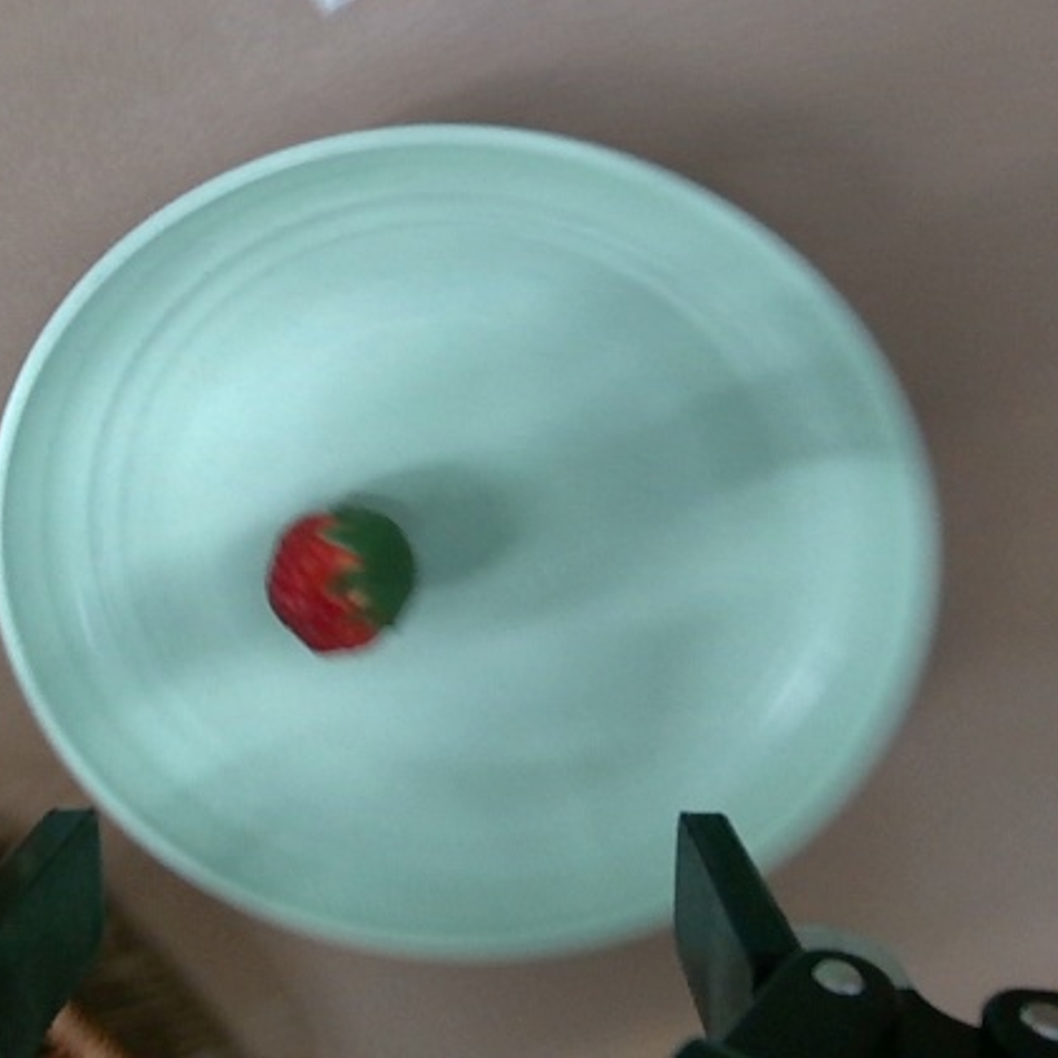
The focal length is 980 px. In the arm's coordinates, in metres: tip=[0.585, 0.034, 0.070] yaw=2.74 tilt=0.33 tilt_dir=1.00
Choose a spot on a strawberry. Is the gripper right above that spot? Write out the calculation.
Strawberry: at (341, 573)
Where the gripper would land: (426, 603)
Offset right in the image ≈ -0.015 m
Offset up in the image ≈ 0.021 m
Image right, in the arm's axes = (cos(yaw), sin(yaw)) = (cos(2.74), sin(2.74)) = (-0.920, 0.391)
Image up, in the arm's axes = (-sin(yaw), cos(yaw)) = (-0.391, -0.920)
Move = offset right * image right + offset up * image up = -0.015 * (-0.920, 0.391) + 0.021 * (-0.391, -0.920) = (0.006, -0.025) m
New position = tip + move = (0.585, 0.034) + (0.006, -0.025) = (0.591, 0.009) m
Length of the move = sqrt(0.006^2 + (-0.025)^2) = 0.026 m
Lined up (within 0.02 m)? 0.026 >= 0.02, so no
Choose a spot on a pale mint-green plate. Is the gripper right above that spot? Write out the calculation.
Pale mint-green plate: at (638, 442)
Where the gripper would land: (426, 603)
Offset right in the image ≈ 0.048 m
Offset up in the image ≈ 0.040 m
Image right, in the arm's axes = (cos(yaw), sin(yaw)) = (cos(2.74), sin(2.74)) = (-0.920, 0.391)
Image up, in the arm's axes = (-sin(yaw), cos(yaw)) = (-0.391, -0.920)
Move = offset right * image right + offset up * image up = 0.048 * (-0.920, 0.391) + 0.040 * (-0.391, -0.920) = (-0.060, -0.018) m
New position = tip + move = (0.585, 0.034) + (-0.060, -0.018) = (0.525, 0.016) m
Length of the move = sqrt((-0.060)^2 + (-0.018)^2) = 0.063 m
Lined up (within 0.02 m)? 0.063 >= 0.02, so no
